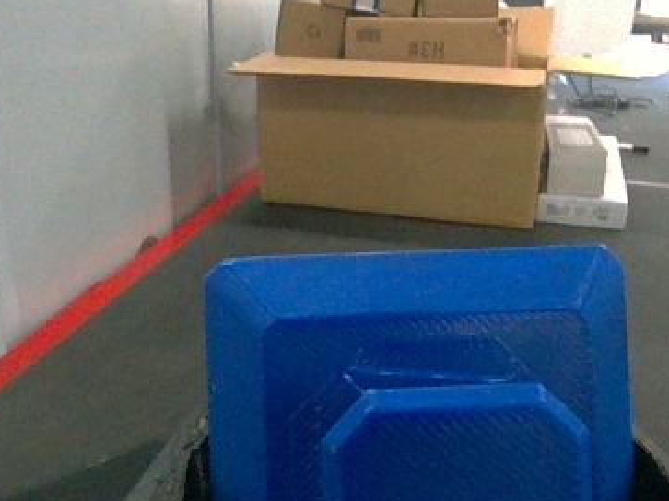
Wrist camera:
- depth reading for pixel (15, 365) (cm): 79.3
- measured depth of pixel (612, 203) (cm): 120.0
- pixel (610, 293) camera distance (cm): 7.9
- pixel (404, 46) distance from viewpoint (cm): 118.7
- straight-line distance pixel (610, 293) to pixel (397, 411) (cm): 2.8
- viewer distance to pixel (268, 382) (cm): 7.3
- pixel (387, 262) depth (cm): 8.5
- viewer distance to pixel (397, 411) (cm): 6.8
